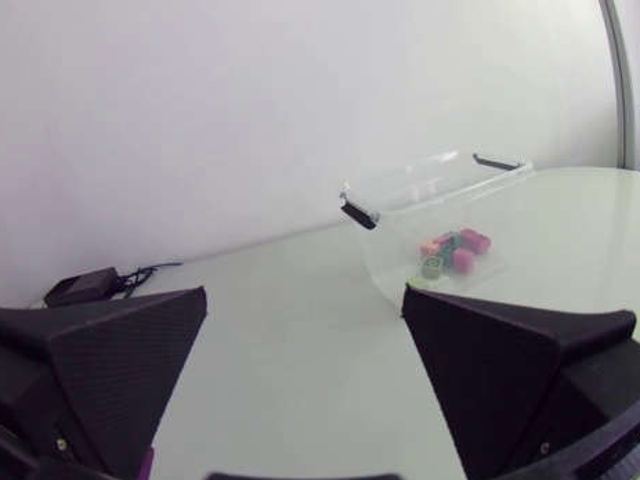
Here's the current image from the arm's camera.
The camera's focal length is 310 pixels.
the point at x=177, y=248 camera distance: 79 cm
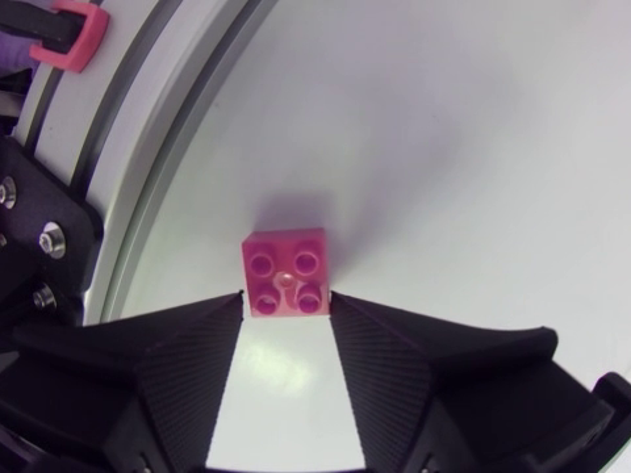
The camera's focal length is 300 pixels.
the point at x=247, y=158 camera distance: 12 cm
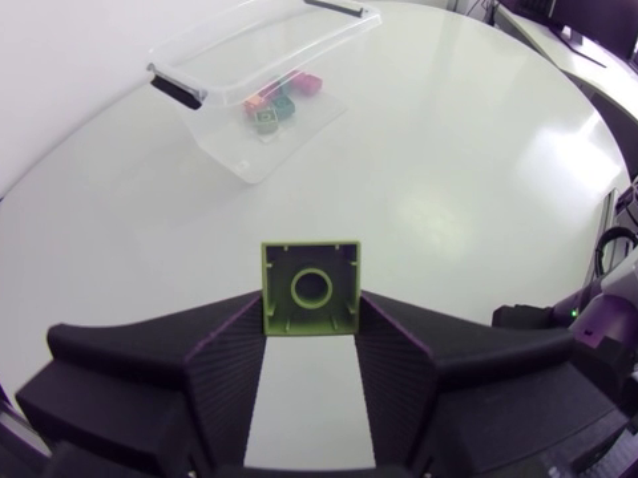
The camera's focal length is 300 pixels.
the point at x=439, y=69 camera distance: 55 cm
